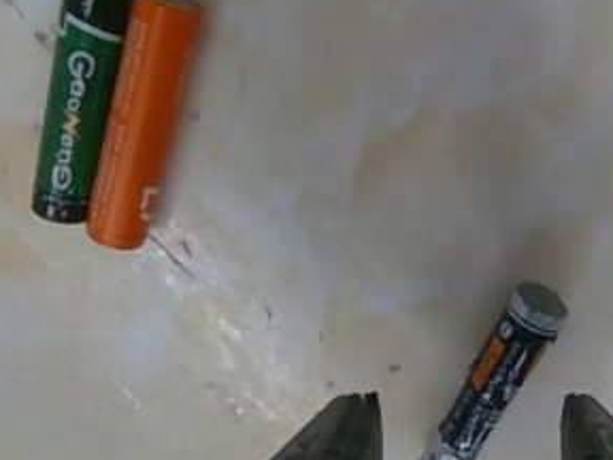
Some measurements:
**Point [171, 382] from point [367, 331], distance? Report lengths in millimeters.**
41 millimetres

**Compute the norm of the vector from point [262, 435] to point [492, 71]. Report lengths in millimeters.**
84 millimetres

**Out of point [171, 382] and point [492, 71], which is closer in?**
Point [492, 71]

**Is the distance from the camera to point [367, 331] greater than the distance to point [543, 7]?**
Yes

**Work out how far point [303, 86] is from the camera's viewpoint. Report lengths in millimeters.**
155 millimetres

